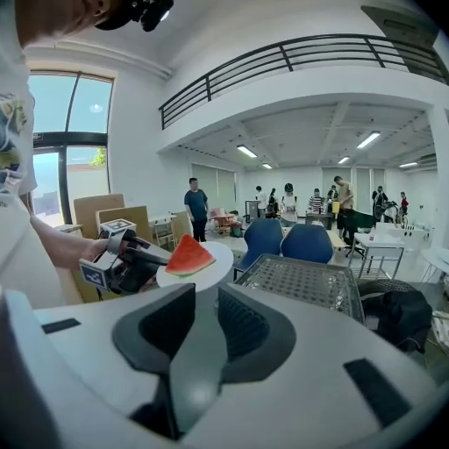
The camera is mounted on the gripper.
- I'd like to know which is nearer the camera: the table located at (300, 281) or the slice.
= slice
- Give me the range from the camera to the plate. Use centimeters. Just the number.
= 24.3
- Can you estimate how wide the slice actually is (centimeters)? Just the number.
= 5.6
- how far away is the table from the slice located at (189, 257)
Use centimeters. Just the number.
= 68.7
